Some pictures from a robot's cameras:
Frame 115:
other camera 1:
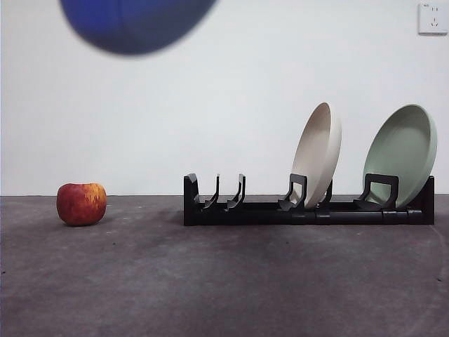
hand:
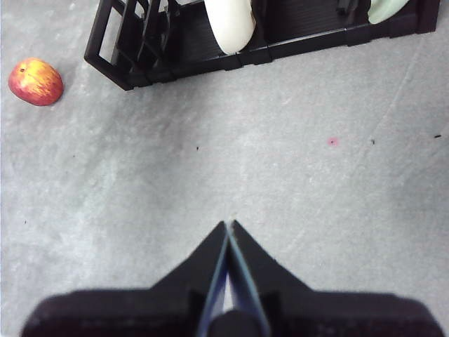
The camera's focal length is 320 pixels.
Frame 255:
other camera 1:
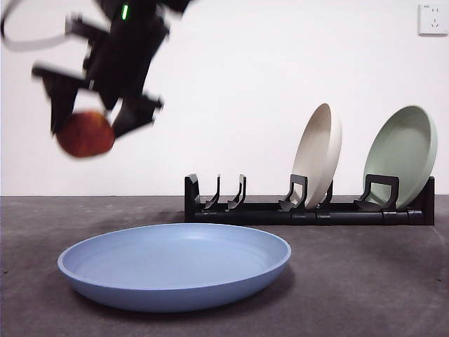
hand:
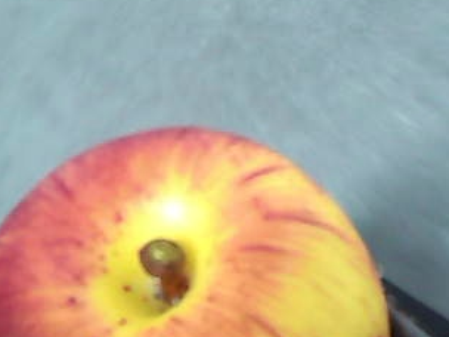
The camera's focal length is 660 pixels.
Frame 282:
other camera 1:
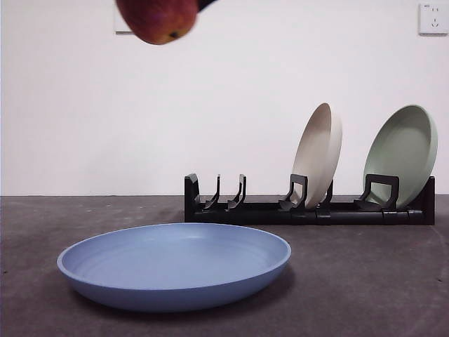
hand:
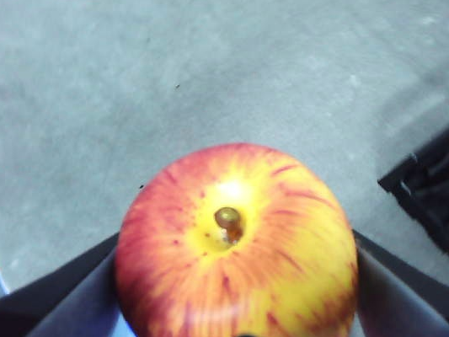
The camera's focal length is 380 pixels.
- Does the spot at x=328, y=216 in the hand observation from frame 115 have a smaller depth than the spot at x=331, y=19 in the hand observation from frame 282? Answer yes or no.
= yes
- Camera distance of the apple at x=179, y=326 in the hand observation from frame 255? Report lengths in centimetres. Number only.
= 9
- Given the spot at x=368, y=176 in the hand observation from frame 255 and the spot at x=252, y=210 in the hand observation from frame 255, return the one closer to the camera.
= spot at x=252, y=210 in the hand observation from frame 255
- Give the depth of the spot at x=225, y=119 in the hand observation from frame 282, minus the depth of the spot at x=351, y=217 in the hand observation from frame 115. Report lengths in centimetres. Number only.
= 12
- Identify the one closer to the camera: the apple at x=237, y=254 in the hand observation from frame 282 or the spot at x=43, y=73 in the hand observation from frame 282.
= apple at x=237, y=254 in the hand observation from frame 282
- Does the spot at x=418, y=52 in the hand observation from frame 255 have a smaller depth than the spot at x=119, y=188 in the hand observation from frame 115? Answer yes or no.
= yes
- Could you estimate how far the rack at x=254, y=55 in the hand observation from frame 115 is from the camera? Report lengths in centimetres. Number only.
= 38
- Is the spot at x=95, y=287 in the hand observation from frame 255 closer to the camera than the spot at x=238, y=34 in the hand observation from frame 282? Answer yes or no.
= yes
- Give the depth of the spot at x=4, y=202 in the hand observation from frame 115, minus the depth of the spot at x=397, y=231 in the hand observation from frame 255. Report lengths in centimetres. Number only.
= 24
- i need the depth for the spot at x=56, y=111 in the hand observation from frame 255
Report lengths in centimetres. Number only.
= 30
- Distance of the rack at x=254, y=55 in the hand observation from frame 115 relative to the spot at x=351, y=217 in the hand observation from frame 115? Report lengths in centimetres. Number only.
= 22
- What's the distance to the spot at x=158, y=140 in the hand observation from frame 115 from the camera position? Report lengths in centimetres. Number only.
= 42
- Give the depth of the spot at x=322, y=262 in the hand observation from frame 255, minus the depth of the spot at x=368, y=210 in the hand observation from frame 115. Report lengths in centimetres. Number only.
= -19
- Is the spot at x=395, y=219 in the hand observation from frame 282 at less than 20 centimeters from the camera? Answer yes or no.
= no
